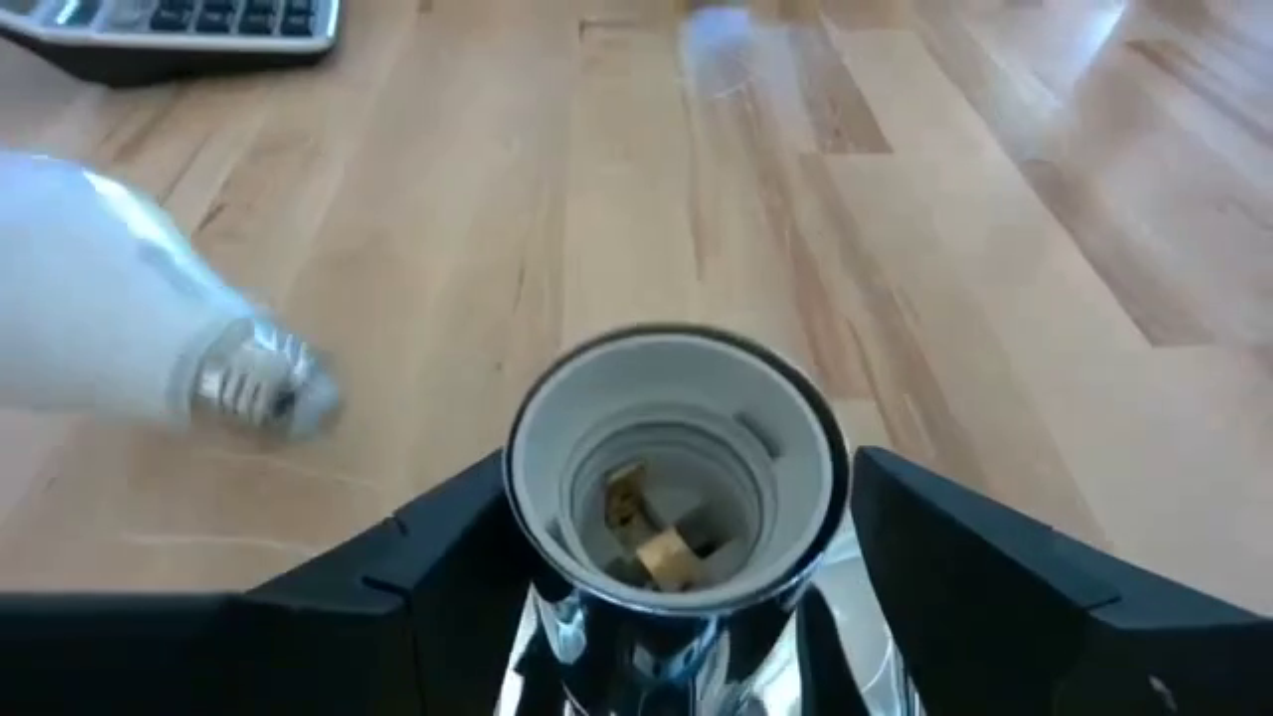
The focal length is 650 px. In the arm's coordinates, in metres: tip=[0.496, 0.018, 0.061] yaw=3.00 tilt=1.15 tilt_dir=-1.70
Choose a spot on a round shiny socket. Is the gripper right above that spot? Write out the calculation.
Round shiny socket: pixel (673, 478)
Where the gripper would land: (701, 476)
Offset right in the image ≈ -0.006 m
Offset up in the image ≈ -0.003 m
Image right, in the arm's axes = (cos(yaw), sin(yaw)) = (cos(3.00), sin(3.00)) = (-0.990, 0.141)
Image up, in the arm's axes = (-sin(yaw), cos(yaw)) = (-0.141, -0.990)
Move = offset right × image right + offset up × image up = -0.006 × (-0.990, 0.141) + (-0.003) × (-0.141, -0.990) = (0.006, 0.002) m
Target = tip + move = (0.496, 0.018) + (0.006, 0.002) = (0.502, 0.020) m
Distance to move = √(0.006² + 0.002²) = 0.006 m
Lined up (within 0.02 m)? 0.006 < 0.02, so yes
